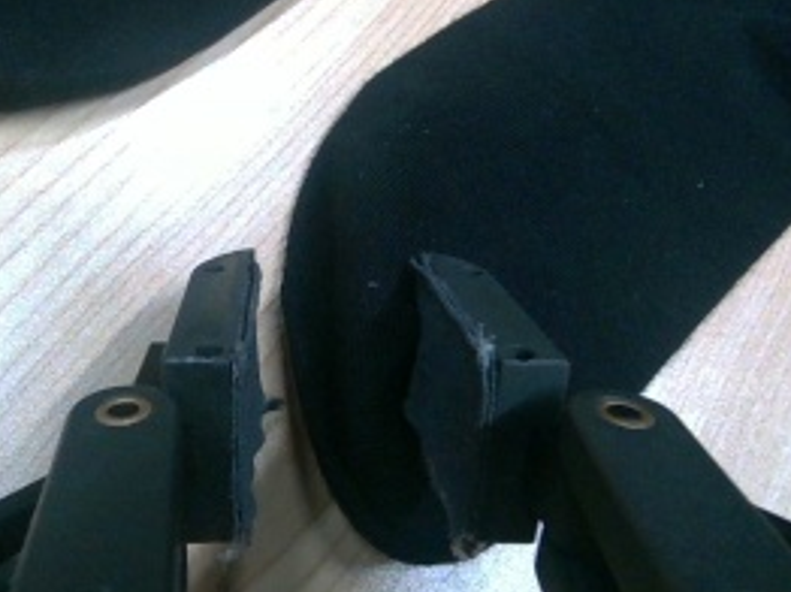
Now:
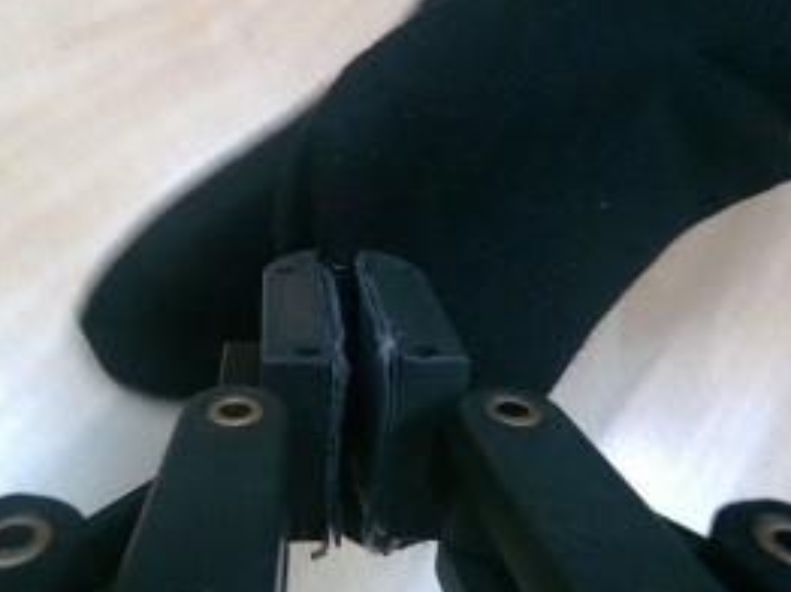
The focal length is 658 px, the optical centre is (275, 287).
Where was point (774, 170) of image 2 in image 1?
moved
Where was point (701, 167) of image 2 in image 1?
moved
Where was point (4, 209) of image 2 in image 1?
out of view
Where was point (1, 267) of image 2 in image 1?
out of view
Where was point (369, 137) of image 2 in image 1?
moved
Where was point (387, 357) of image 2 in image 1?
on the gripper
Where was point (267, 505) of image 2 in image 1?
on the gripper
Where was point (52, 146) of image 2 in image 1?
out of view
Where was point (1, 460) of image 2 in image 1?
out of view
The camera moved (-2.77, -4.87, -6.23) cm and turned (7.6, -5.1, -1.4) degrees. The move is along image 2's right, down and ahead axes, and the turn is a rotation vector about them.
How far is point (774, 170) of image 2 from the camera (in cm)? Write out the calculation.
Same point in image 1: it moved, so can't triangulate
Depth ~ 15.8 cm
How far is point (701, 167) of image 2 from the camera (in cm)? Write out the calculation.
Same point in image 1: it moved, so can't triangulate
Depth ~ 15.9 cm
